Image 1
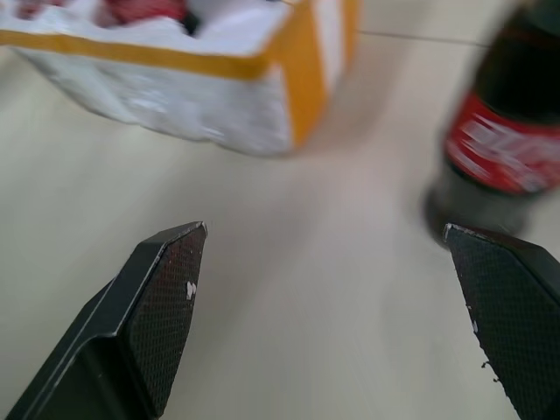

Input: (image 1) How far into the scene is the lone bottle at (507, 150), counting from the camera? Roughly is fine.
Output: roughly 12 centimetres
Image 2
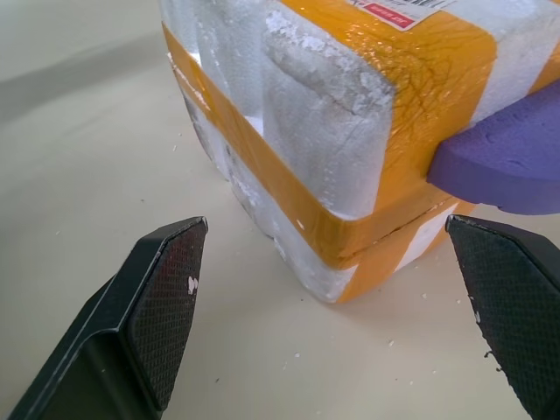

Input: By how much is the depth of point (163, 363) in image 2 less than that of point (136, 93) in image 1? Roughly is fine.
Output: 18 centimetres
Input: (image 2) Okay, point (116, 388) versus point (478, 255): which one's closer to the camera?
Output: point (116, 388)
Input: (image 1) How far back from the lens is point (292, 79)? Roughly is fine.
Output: roughly 20 centimetres
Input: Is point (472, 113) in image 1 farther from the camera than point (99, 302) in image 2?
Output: yes
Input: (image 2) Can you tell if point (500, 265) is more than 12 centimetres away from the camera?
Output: no
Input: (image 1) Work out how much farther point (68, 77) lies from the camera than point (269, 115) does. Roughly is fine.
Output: roughly 6 centimetres
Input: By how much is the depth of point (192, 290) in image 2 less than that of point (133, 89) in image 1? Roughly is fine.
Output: 16 centimetres
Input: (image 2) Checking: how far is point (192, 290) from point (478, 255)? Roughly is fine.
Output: roughly 7 centimetres
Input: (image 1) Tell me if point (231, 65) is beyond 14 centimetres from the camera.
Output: yes
